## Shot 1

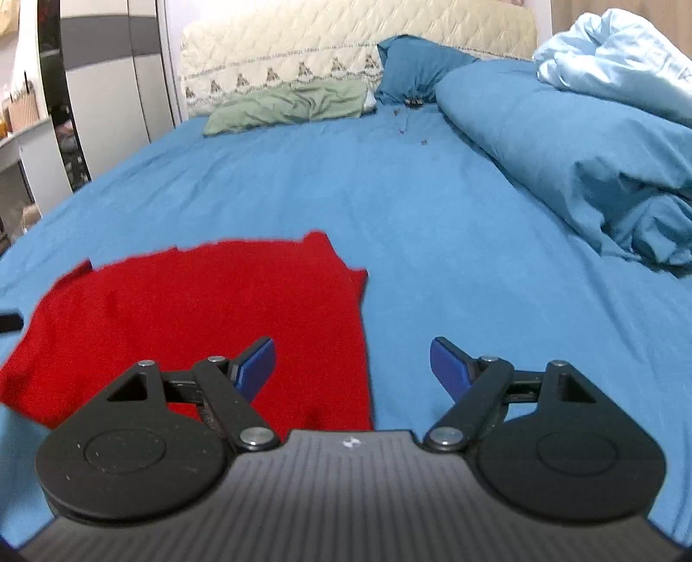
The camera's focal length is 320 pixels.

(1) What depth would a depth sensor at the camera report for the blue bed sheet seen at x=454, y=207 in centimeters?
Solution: 41.1
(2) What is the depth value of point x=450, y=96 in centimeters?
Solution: 75.9
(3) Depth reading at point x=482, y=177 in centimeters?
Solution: 48.4
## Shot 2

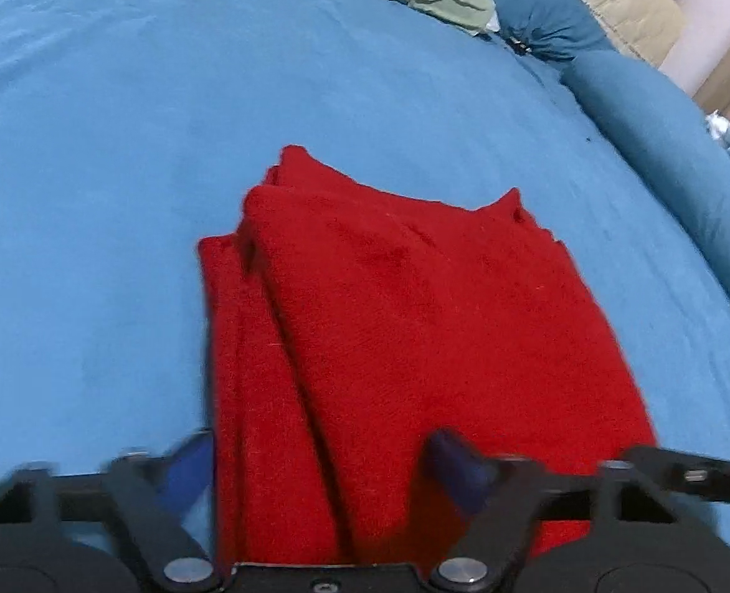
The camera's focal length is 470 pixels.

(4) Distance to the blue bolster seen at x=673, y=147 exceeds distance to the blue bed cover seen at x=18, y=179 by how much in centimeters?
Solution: 53.7
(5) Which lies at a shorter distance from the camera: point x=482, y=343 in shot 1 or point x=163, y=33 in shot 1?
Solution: point x=482, y=343 in shot 1
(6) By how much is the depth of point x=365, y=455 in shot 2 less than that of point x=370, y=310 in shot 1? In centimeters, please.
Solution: 15.0
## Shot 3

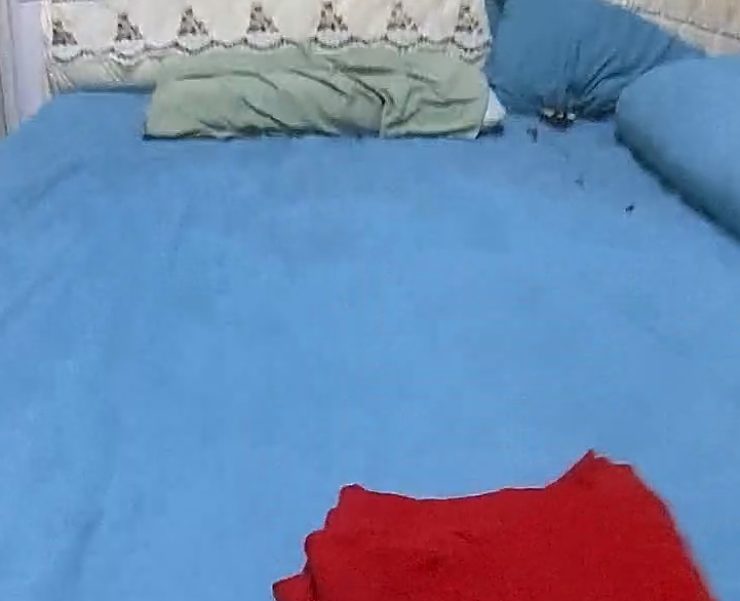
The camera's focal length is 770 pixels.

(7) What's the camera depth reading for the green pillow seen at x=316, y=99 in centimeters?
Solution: 132.4
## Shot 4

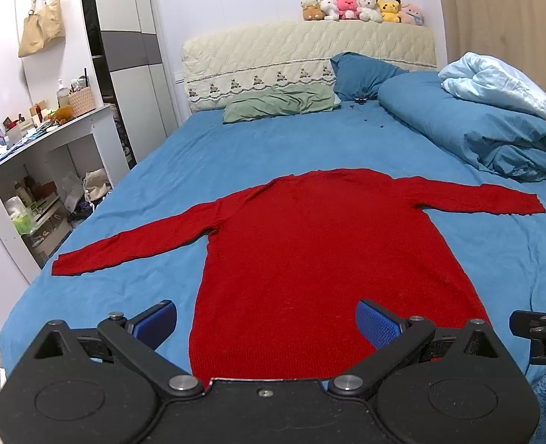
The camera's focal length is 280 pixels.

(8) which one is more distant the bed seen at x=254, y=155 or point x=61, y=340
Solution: bed seen at x=254, y=155
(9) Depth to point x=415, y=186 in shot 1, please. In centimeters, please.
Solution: 48.8
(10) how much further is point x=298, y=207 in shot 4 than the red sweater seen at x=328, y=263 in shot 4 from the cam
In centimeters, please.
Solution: 16.1
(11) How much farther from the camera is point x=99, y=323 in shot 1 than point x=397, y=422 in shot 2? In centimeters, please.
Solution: 13.1
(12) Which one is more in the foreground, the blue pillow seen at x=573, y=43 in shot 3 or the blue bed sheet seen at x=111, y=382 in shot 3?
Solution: blue bed sheet
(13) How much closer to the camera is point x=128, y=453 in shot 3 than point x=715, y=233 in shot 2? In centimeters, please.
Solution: 11.9
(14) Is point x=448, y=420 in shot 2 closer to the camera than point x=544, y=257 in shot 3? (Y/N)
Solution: Y
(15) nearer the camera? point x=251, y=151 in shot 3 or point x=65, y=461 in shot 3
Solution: point x=65, y=461 in shot 3
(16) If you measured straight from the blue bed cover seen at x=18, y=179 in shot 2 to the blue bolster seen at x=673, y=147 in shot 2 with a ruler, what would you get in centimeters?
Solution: 92.7
